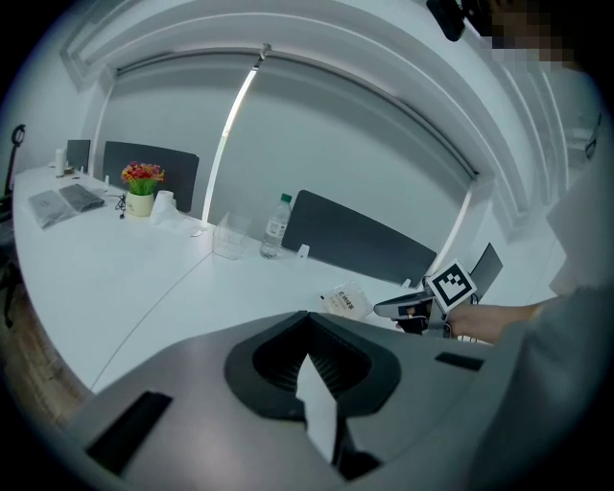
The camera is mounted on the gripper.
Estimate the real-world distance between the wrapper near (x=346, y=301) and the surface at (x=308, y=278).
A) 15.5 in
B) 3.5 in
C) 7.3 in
C)

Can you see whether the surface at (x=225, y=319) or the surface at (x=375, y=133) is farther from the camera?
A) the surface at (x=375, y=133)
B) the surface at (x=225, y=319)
A)

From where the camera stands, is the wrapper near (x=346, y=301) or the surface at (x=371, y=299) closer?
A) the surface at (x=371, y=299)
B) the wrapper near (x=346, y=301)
B)

